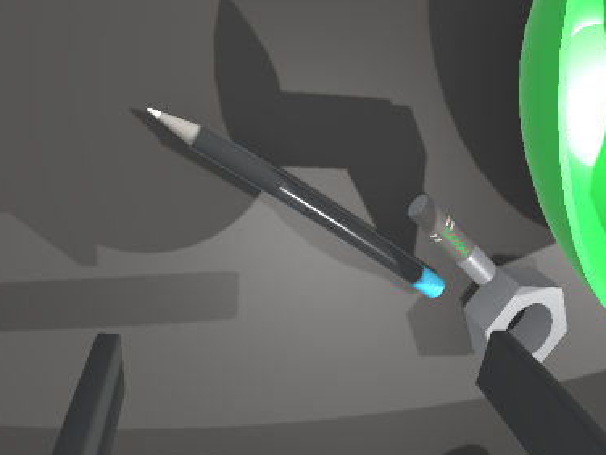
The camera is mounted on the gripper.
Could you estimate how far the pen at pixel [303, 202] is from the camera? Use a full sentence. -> Seen from the camera, the pen at pixel [303, 202] lies at a depth of 16.5 centimetres.
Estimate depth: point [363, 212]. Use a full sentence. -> The scene depth at point [363, 212] is 17.9 centimetres.
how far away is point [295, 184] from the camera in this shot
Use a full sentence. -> The camera is separated from point [295, 184] by 16.4 centimetres.
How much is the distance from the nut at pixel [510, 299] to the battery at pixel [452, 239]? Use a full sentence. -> The straight-line distance between the nut at pixel [510, 299] and the battery at pixel [452, 239] is 3.4 centimetres.
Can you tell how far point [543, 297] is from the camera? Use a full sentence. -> The estimated depth of point [543, 297] from the camera is 18.2 centimetres.
